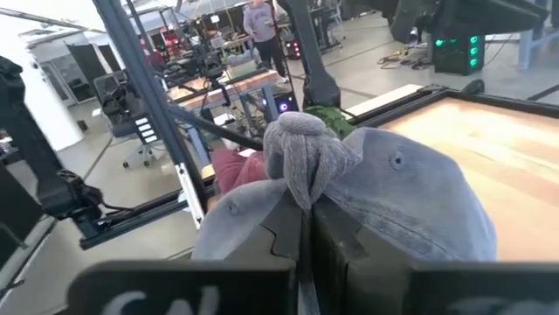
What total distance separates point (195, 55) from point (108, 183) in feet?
6.06

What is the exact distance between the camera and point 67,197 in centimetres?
57.6

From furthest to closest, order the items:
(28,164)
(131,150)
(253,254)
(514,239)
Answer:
(131,150)
(28,164)
(514,239)
(253,254)

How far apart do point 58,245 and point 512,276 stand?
3.22 meters

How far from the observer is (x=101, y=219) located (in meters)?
0.66

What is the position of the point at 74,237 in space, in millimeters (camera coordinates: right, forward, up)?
(-1820, 2526, -705)

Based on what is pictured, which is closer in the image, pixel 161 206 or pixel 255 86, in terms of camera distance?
pixel 161 206

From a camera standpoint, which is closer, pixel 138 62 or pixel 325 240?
pixel 325 240

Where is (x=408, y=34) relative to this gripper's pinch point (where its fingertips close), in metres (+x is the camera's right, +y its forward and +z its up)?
(0.116, 0.164, 0.138)

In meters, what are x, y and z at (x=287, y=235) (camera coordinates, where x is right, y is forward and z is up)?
(0.002, 0.069, -0.019)

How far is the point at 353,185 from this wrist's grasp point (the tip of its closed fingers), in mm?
21

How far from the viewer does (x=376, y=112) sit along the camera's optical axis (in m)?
0.83

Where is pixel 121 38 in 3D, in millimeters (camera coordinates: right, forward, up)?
(-296, 537, 229)

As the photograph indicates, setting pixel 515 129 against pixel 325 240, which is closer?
pixel 325 240

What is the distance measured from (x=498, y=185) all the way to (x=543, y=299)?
538 millimetres

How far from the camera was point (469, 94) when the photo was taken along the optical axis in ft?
2.47

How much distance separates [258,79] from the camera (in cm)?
187.0

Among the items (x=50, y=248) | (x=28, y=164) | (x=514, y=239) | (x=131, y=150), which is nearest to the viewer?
(x=514, y=239)

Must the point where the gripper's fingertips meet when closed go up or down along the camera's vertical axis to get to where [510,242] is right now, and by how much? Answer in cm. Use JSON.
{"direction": "down", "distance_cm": 9.1}

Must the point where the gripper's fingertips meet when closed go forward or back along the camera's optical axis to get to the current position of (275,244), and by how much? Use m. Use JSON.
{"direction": "back", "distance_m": 0.045}

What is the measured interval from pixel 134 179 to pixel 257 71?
187.8 cm

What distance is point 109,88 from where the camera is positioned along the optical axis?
2.04m

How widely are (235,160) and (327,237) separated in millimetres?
434

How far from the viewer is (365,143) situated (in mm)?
117

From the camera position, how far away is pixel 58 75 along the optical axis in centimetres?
425.8

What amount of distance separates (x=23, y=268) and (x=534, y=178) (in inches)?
127.77

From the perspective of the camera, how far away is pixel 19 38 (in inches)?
153.94
